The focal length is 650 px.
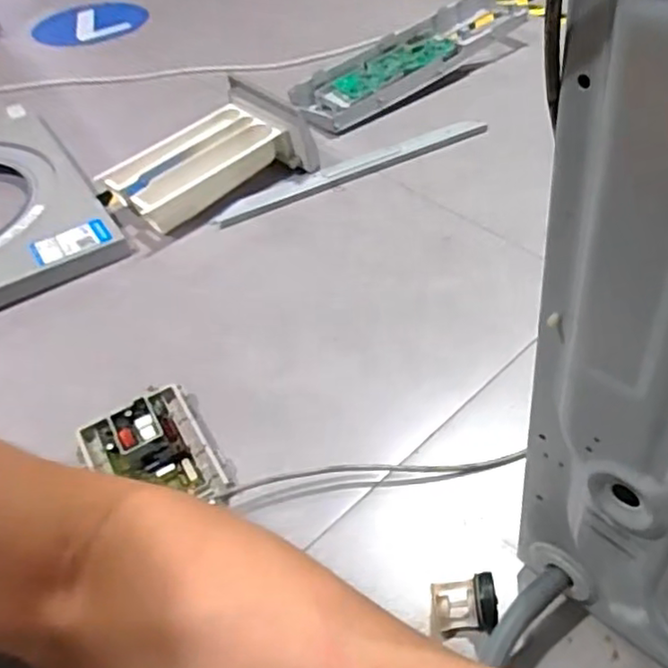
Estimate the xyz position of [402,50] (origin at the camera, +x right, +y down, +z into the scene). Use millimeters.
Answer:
(153, -595, 1366)

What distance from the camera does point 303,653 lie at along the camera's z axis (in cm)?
22.8

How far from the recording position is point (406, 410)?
0.820 metres

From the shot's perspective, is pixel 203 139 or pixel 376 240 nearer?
pixel 376 240

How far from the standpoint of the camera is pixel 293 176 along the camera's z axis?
1.193 metres

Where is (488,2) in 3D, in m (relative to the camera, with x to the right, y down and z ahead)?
(0.365, -0.770, 1.474)

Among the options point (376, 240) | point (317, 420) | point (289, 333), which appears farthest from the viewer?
point (376, 240)

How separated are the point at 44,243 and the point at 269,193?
35.1cm

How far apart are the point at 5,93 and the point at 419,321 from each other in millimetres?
1175

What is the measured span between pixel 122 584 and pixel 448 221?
0.868 metres

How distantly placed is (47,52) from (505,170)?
4.027 ft

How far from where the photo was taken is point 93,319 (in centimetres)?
101.4

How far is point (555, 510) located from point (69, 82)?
1454 mm

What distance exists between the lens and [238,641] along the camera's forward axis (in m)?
0.236

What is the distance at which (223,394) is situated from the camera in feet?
2.882

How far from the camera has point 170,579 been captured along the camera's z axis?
0.821ft

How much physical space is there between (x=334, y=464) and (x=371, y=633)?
0.534 meters

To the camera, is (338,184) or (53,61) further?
(53,61)

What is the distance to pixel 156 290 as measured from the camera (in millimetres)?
1042

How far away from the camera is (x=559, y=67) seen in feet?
0.935

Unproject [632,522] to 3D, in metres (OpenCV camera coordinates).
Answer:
(0.194, 0.122, 0.395)

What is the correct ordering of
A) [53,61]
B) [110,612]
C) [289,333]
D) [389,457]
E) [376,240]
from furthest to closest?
[53,61] > [376,240] > [289,333] > [389,457] > [110,612]
